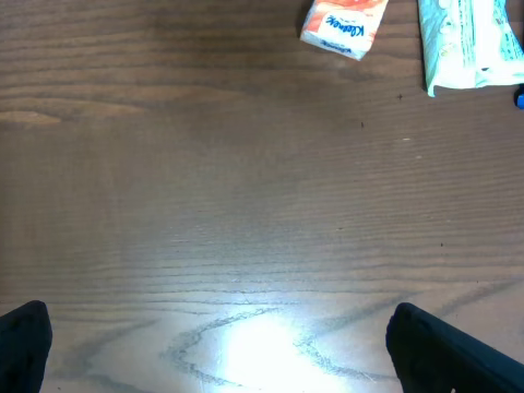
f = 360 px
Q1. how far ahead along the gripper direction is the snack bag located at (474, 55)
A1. about 221mm

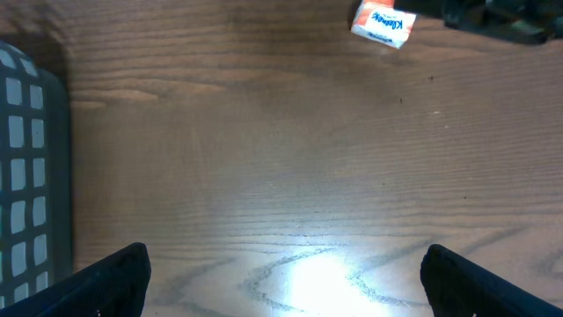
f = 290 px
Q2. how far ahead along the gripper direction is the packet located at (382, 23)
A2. about 225mm

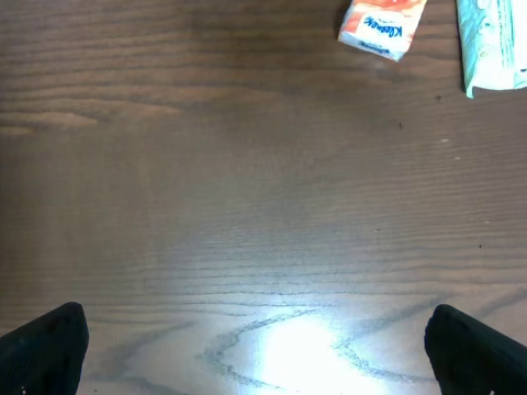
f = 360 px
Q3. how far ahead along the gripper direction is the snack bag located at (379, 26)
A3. about 226mm

